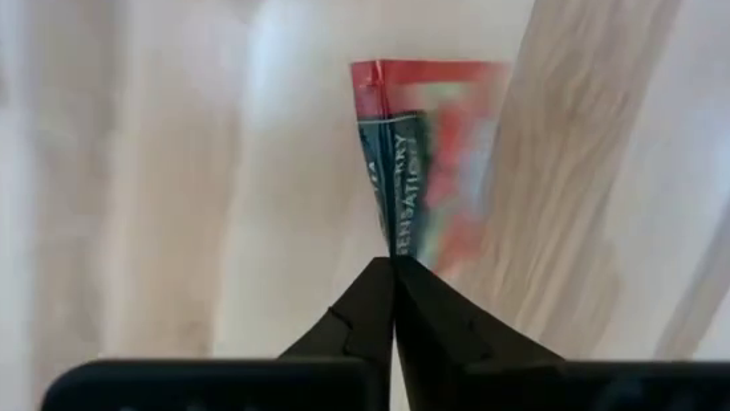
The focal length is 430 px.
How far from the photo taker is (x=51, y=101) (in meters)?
0.14

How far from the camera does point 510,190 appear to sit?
155 millimetres

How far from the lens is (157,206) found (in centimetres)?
15.6

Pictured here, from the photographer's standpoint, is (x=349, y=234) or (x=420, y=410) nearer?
(x=420, y=410)

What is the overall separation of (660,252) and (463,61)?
10.4cm

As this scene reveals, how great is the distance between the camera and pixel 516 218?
0.519 ft

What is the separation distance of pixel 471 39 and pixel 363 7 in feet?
0.12

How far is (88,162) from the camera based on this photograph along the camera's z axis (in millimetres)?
151

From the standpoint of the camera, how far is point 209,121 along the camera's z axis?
0.15 metres

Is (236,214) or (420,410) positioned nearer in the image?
(420,410)

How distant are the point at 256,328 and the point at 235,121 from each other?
0.267 feet

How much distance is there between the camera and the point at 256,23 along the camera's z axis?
139 mm

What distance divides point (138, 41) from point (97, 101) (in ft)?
0.09

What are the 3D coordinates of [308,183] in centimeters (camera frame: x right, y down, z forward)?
(-2.0, -0.8, 15.4)

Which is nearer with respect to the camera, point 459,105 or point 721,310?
point 459,105

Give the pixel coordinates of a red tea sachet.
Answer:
[426, 159]

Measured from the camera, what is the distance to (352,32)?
0.14 metres

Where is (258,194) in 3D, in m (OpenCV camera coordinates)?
(-0.039, -0.004, 0.155)
